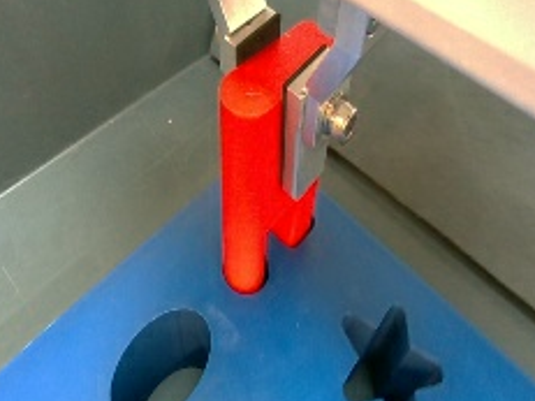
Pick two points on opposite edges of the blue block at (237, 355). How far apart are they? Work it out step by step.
Physical span ≈ 21.1 cm
Edge pixels: (19, 355), (501, 355)
Span in the image = 501 - 19 = 482 px
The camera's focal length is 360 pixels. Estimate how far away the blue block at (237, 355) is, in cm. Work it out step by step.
Depth = focal length × physical span / span in the image = 360 × 21.1 / 482 = 15.8 cm
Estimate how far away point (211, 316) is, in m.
0.164
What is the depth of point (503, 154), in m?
0.234
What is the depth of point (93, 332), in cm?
15.6
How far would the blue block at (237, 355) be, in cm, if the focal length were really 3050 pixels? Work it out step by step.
Depth = focal length × physical span / span in the image = 3050 × 21.1 / 482 = 133.5 cm
